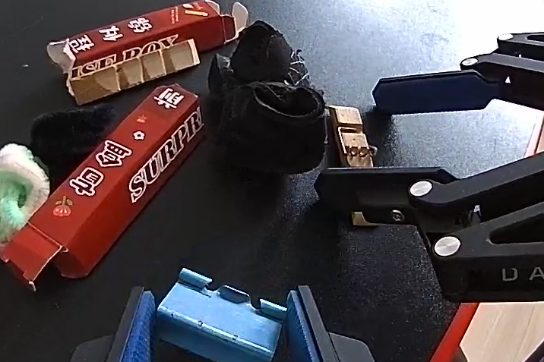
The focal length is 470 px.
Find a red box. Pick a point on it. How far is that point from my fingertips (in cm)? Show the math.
Where the fingertips would meet: pixel (220, 311), depth ≈ 13.1 cm
Red box: pixel (86, 214), depth ≈ 14.6 cm
Ahead = object depth - fingertip depth = 14.6 - 13.1 = 1.5 cm
Right of the fingertips ≈ -4.3 cm
Down from the fingertips ≈ -2.7 cm
Straight-line distance = √(ahead² + right² + down²) = √(1.5² + (-4.3)² + (-2.7)²) = 5.3 cm
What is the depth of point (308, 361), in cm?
9.2
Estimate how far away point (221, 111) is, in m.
0.178
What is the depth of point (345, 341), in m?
0.095
